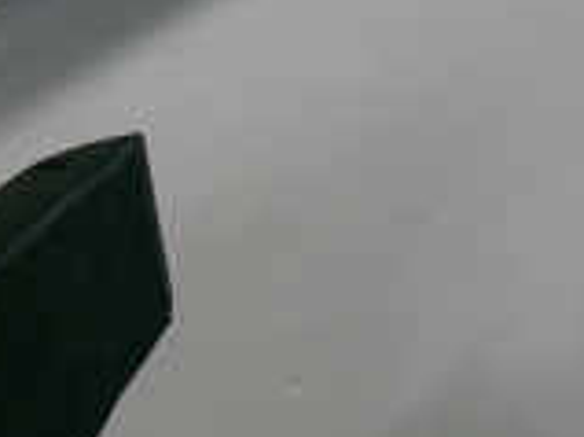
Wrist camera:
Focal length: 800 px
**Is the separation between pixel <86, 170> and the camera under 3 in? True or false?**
false

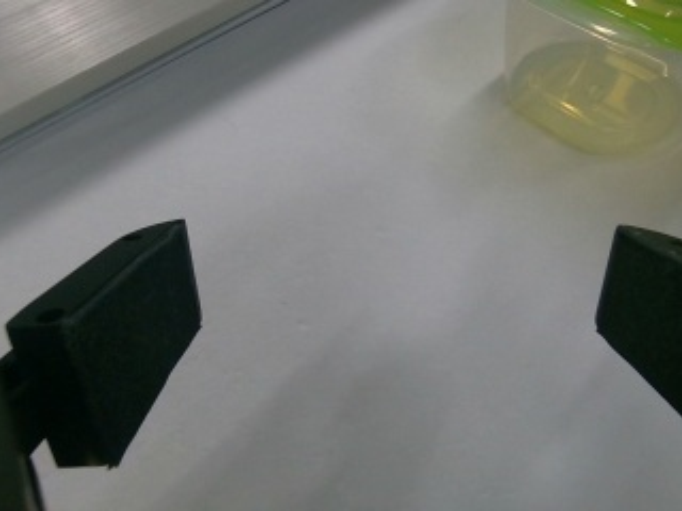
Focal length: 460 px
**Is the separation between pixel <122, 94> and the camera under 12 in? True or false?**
true

